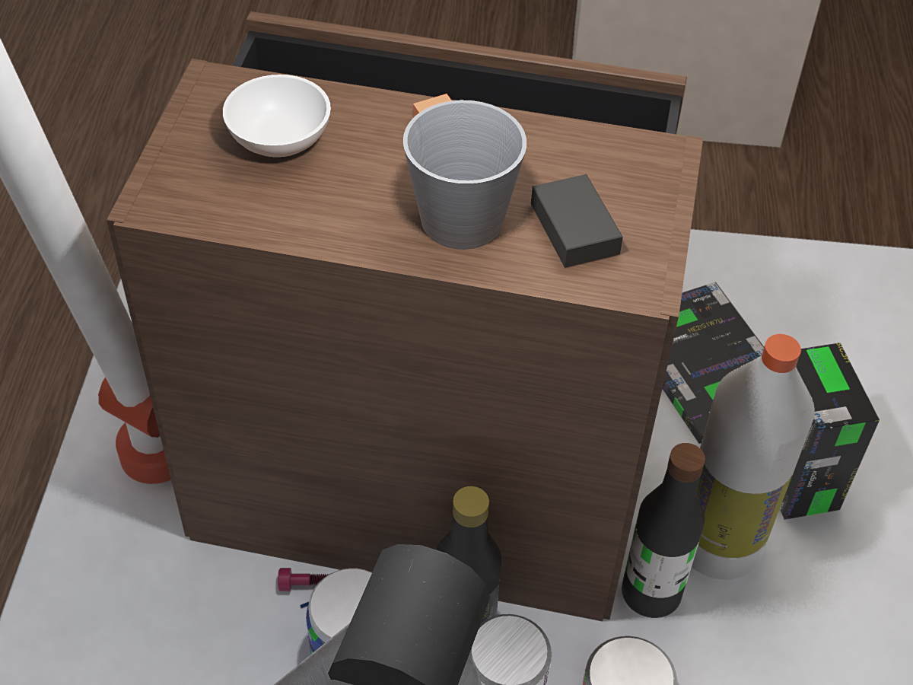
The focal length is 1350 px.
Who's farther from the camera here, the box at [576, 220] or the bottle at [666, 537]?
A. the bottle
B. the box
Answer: A
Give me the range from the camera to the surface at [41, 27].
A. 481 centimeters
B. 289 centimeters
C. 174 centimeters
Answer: B
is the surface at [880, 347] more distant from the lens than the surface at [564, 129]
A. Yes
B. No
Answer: A
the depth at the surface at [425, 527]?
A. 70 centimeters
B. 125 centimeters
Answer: B
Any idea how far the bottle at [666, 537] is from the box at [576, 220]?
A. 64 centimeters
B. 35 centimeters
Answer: B
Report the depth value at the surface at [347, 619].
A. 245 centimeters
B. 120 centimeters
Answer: B
